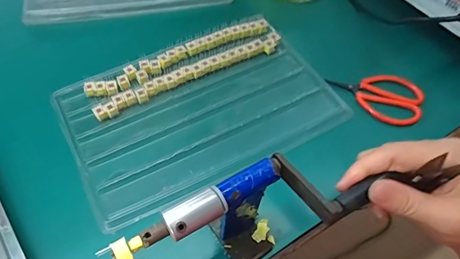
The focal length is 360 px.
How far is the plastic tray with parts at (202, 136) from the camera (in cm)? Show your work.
Edge pixels: (80, 177), (313, 68)
Real span ~ 32.3 cm
Span in the image = sqrt((313 - 80)**2 + (177 - 68)**2) = 257 px
Depth = focal length * real span / span in the image = 360 * 32.3 / 257 = 45.2 cm
